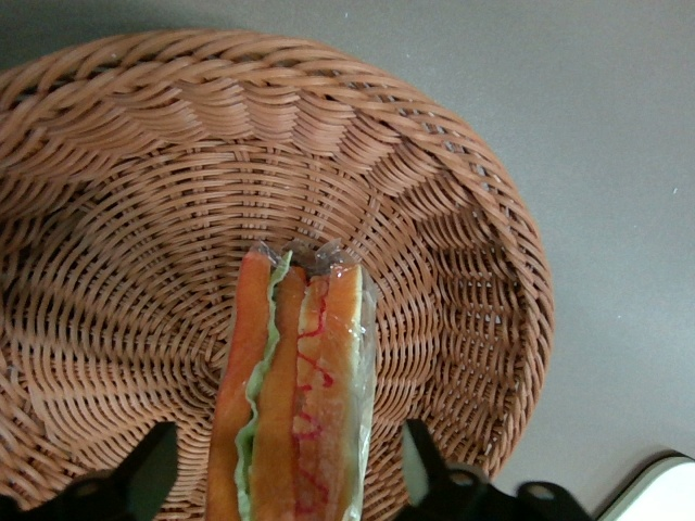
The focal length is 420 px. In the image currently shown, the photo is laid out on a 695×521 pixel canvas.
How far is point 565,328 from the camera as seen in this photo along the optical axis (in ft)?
0.917

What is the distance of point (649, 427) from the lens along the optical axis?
34.4 centimetres

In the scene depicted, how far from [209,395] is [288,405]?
0.104 meters

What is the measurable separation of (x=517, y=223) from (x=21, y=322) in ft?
0.718

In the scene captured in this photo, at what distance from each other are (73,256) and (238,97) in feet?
0.324

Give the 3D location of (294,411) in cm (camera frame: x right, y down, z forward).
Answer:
(-1.8, 4.7, 13.4)

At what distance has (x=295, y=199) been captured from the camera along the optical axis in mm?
186

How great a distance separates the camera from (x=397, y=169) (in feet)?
0.581

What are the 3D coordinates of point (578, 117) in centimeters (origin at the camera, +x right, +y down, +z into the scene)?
(12.2, -7.9, 22.4)

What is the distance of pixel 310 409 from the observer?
0.135 meters

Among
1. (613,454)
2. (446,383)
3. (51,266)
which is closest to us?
(51,266)

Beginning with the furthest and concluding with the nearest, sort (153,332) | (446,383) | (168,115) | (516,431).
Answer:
(446,383)
(516,431)
(153,332)
(168,115)

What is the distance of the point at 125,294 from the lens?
0.616 ft

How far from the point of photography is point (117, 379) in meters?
0.201

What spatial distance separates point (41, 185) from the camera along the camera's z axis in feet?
0.493

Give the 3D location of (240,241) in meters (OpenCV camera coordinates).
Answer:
(-0.050, -0.011, 0.190)

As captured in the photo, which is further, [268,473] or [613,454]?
[613,454]

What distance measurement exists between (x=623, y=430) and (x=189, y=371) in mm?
336

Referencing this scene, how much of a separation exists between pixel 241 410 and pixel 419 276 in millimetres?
117

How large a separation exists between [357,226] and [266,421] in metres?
0.099

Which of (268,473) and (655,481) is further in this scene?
(655,481)

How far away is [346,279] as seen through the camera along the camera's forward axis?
6.66 inches
